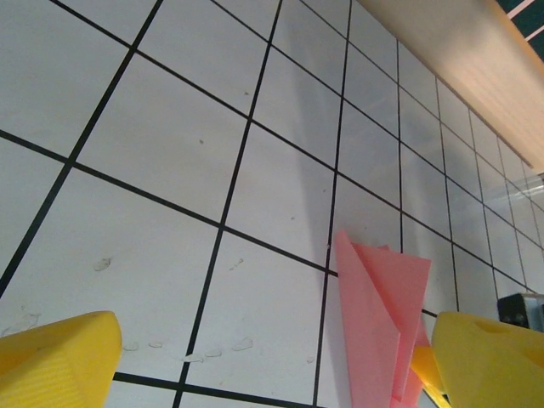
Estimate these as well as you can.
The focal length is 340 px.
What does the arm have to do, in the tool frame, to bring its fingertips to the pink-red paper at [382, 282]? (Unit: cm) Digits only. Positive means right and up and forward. +8.4, -9.5, +13.6
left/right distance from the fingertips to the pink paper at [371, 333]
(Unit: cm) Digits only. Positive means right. +7.2
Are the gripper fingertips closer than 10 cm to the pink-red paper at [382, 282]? No.
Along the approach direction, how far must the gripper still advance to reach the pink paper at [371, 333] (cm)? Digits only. 11.0
